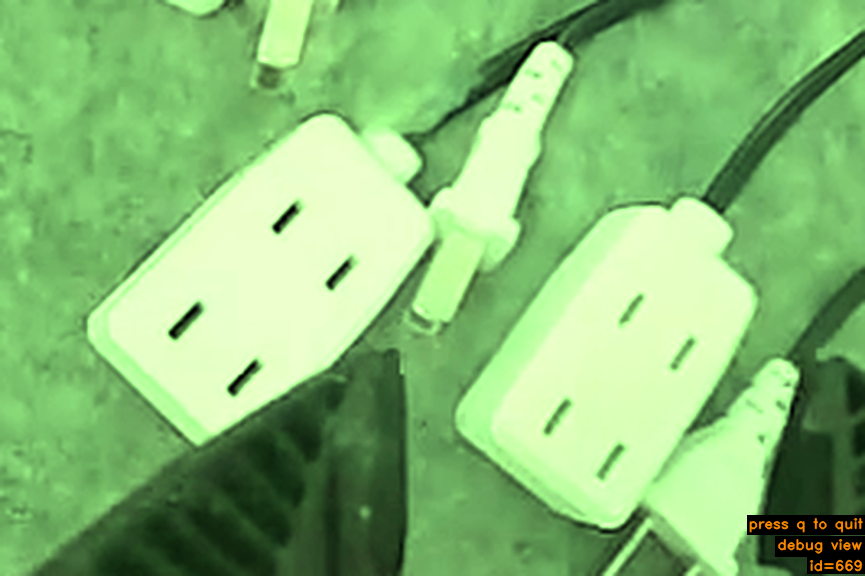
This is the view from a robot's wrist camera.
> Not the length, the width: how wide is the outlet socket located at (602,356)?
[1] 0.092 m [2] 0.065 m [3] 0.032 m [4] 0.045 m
[3]
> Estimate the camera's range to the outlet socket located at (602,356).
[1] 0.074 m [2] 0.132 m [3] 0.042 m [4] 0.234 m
[4]
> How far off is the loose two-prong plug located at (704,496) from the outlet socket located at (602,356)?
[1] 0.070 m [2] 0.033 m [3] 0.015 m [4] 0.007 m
[2]
